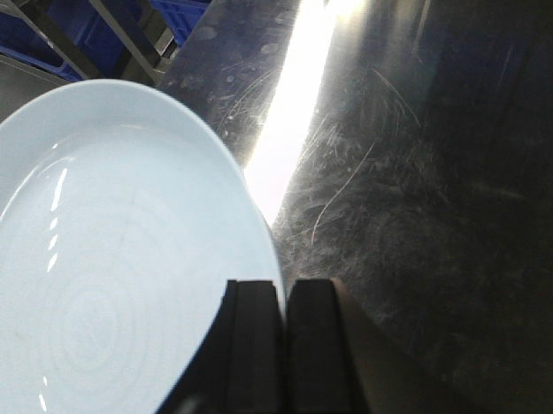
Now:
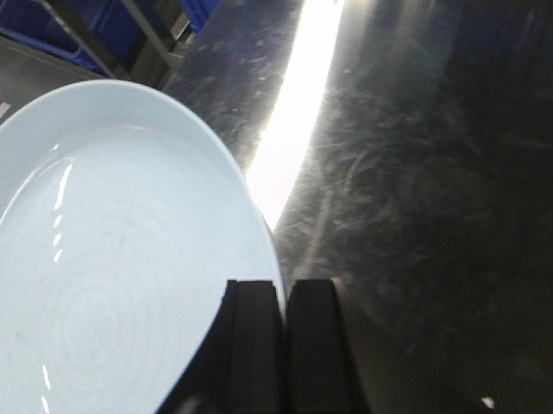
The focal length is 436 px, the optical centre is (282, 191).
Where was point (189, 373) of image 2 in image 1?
on the gripper
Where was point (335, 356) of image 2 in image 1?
on the gripper
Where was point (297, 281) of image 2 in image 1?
on the gripper
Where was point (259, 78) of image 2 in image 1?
[226, 116]
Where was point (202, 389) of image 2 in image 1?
on the gripper
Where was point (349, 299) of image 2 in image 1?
on the gripper
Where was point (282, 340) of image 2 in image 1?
on the gripper
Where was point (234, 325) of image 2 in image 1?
on the gripper
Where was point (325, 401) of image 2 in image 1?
on the gripper
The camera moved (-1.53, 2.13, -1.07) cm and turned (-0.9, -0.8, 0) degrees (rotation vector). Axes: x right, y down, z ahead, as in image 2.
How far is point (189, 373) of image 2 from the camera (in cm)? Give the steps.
Same point in image 1: it moves with the camera, so can't triangulate
Estimated depth: about 7.7 cm
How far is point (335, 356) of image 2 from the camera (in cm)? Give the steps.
Same point in image 1: it moves with the camera, so can't triangulate
Estimated depth: about 8.2 cm
